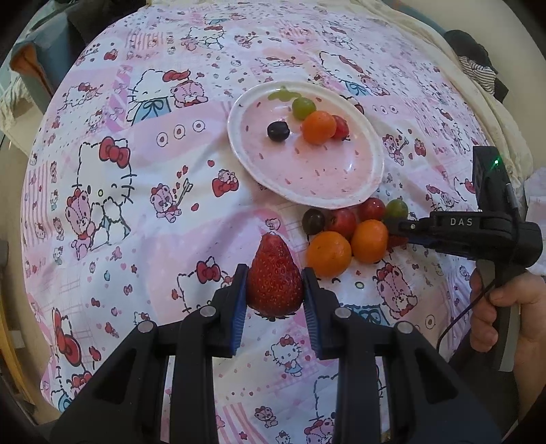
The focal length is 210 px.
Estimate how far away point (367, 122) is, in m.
0.257
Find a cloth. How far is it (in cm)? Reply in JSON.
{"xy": [141, 216], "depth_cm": 17.8}
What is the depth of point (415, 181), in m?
0.247
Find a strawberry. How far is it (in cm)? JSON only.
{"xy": [273, 279], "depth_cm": 9.7}
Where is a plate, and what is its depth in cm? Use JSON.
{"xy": [332, 175], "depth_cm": 24.4}
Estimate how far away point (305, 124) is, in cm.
22.9
